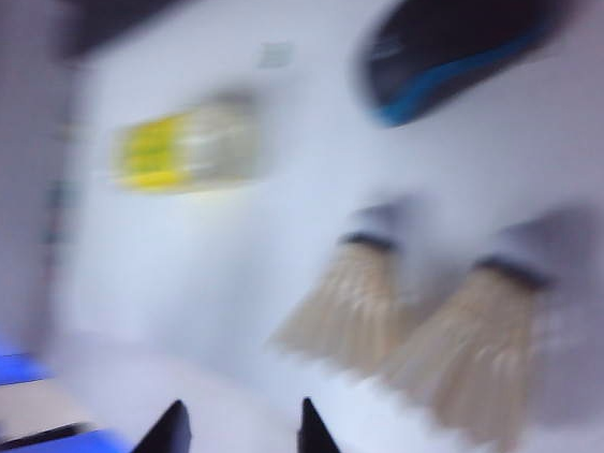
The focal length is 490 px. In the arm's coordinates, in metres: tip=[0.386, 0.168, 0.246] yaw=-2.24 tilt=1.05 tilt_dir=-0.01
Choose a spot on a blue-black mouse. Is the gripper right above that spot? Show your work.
Blue-black mouse: at (458, 34)
Spot straight below the gripper: (560, 365)
Gap right in the picture ~ -0.016 m
Gap up in the picture ~ 0.141 m
Picture right, in the arm's axes = (cos(yaw), sin(yaw)) = (cos(-2.24), sin(-2.24)) = (-0.620, -0.784)
Picture up, in the arm's axes = (-sin(yaw), cos(yaw)) = (0.784, -0.620)
Move = gap right * picture right + gap up * picture up = -0.016 * (-0.620, -0.784) + 0.141 * (0.784, -0.620) = (0.120, -0.075) m
New position = tip + move = (0.386, 0.168) + (0.120, -0.075) = (0.506, 0.093) m
Distance to move = sqrt(0.120**2 + (-0.075)**2) = 0.142 m
Lined up (within 0.02 m)? 0.142 >= 0.02, so no
